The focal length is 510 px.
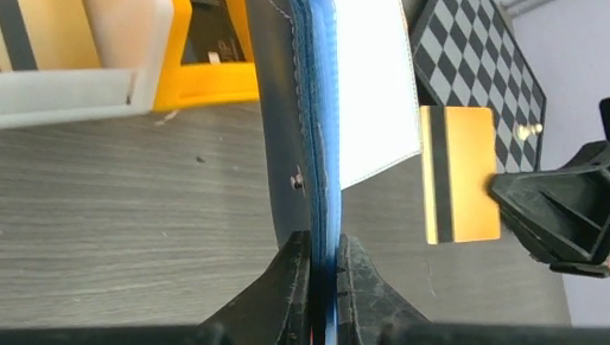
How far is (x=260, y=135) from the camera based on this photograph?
0.403m

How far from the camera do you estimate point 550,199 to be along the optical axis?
0.328 meters

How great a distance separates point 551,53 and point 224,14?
2.212ft

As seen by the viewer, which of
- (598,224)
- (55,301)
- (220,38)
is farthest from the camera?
(220,38)

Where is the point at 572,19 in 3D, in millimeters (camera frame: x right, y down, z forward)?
(449, -257, 838)

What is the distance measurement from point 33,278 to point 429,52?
0.470 m

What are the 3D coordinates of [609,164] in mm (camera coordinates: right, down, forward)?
(204, -6, 332)

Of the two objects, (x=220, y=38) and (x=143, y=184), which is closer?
(x=143, y=184)

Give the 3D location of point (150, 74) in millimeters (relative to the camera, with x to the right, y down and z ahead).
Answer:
(-86, -55, 290)

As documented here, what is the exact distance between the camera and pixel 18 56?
27.5cm

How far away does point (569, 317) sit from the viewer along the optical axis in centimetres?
76.0

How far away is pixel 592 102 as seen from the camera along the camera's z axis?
801 mm

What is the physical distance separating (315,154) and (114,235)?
0.228m

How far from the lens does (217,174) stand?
36.7 cm

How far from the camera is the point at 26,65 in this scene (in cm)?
27.7

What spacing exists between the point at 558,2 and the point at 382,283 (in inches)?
36.18

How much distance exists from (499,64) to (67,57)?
0.614 meters

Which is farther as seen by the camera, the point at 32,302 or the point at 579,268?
the point at 579,268

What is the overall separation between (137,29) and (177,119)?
8.2 centimetres

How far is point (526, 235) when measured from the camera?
33.6 centimetres

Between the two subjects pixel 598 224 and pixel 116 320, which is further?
pixel 598 224

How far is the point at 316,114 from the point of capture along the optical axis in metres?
0.107

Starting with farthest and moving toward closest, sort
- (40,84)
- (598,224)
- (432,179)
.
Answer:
1. (598,224)
2. (432,179)
3. (40,84)
